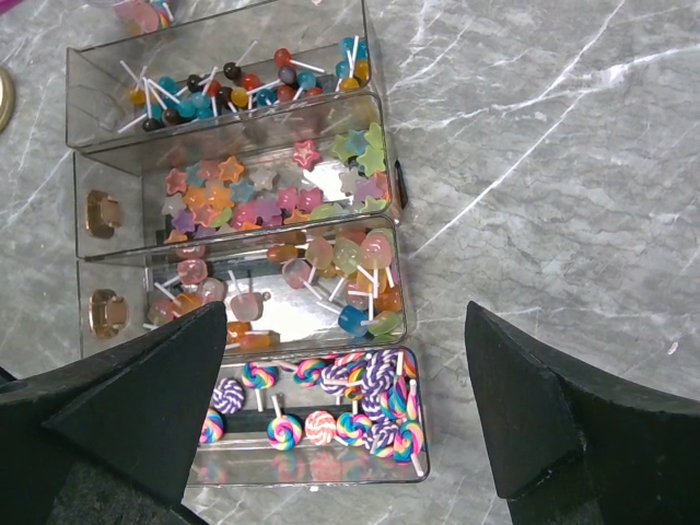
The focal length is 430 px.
the box seen at (100, 121) depth: 34 cm
the point at (136, 116) depth value: 38 cm
the point at (511, 198) distance from viewpoint: 30 cm
less depth (the point at (629, 109) vs the point at (261, 26)): The point at (629, 109)
Euclidean the point at (511, 198)–the box seen at (100, 121): 32 cm
range the point at (136, 116) to the point at (261, 26): 14 cm
Euclidean the point at (629, 109)–the point at (462, 155): 11 cm
depth to the point at (441, 42): 32 cm
